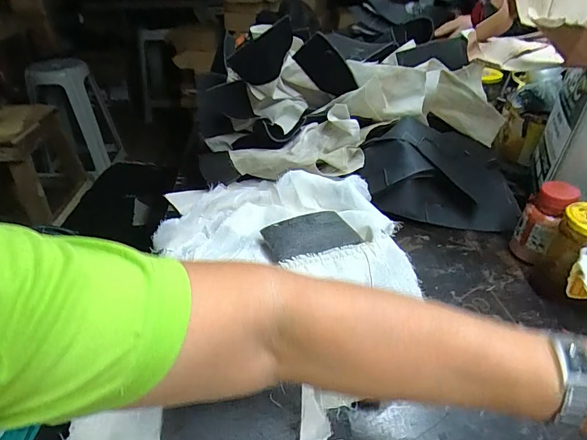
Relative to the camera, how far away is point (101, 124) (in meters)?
2.62

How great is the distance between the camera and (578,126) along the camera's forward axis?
46.8 centimetres

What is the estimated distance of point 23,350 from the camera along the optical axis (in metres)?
0.17

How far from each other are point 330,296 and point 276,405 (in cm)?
12.6

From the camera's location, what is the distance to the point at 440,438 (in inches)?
13.10

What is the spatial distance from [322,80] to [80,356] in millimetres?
633

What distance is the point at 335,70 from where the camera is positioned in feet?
2.21

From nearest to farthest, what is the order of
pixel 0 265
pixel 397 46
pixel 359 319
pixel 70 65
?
pixel 0 265, pixel 359 319, pixel 397 46, pixel 70 65

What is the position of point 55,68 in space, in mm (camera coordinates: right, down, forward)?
(-1360, -866, 2243)

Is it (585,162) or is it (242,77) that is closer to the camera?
(585,162)

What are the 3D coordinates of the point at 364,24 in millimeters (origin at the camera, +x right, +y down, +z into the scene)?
(164, -455, 933)

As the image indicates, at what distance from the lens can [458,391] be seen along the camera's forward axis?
0.25 metres

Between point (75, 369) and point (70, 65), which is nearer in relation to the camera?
point (75, 369)

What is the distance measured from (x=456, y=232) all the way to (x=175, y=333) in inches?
17.59

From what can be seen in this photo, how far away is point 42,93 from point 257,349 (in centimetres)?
270.1

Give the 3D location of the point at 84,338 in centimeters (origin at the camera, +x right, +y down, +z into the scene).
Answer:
(-9.7, 5.5, 18.2)

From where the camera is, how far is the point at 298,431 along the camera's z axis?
0.31 meters

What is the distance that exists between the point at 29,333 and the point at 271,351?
0.13 m

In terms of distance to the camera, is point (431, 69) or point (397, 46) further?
point (397, 46)

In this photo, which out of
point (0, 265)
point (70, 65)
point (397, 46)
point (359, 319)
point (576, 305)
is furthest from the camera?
point (70, 65)

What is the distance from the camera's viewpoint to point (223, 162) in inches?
25.73

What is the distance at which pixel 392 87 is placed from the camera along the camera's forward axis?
1.973ft

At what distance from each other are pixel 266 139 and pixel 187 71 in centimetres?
179.9
